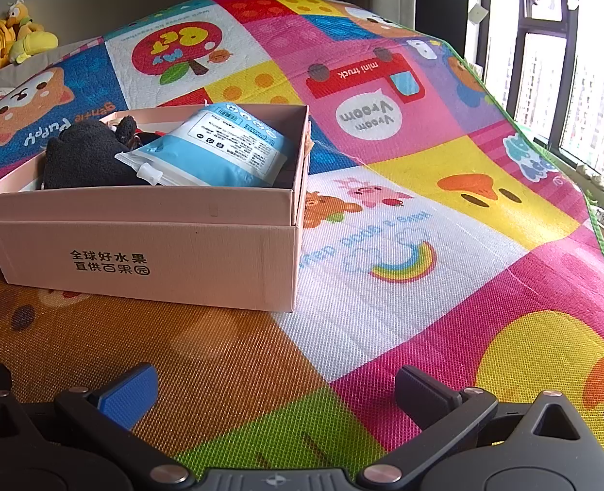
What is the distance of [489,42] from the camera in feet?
8.843

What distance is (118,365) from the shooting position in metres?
0.149

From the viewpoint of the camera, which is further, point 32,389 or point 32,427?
point 32,389

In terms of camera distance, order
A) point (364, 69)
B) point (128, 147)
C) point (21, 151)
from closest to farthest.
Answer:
1. point (128, 147)
2. point (21, 151)
3. point (364, 69)

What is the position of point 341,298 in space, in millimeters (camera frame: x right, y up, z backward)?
(22, -29, -198)

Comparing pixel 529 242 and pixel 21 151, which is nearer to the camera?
pixel 529 242

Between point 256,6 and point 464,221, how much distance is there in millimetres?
481

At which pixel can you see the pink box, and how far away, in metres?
(145,245), 0.165 metres

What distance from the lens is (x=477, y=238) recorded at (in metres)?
0.254

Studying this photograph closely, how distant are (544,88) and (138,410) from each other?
321.3 cm

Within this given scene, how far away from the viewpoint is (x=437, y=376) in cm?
15.5

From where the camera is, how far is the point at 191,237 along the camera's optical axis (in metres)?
0.161

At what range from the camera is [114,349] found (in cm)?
15.7

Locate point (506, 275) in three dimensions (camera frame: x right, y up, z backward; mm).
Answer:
(139, -17, -217)

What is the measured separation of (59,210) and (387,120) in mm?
388

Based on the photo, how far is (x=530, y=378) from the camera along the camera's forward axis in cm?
15.1

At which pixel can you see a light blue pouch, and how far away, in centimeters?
[217, 147], 19.5 centimeters

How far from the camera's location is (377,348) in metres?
0.168

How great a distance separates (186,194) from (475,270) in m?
0.184
